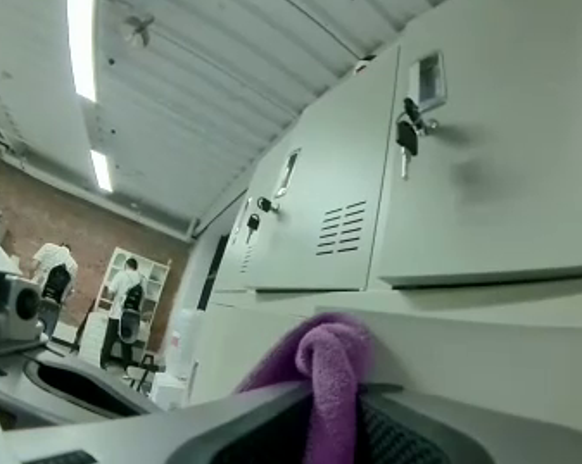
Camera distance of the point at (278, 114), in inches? About 78.9 in
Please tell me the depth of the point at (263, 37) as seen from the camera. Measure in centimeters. About 143.4 cm
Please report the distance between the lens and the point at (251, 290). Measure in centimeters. About 45.5 cm
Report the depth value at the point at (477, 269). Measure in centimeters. About 12.7 cm
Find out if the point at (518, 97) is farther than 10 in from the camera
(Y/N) N
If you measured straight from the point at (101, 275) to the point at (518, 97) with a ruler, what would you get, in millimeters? About 5168 mm
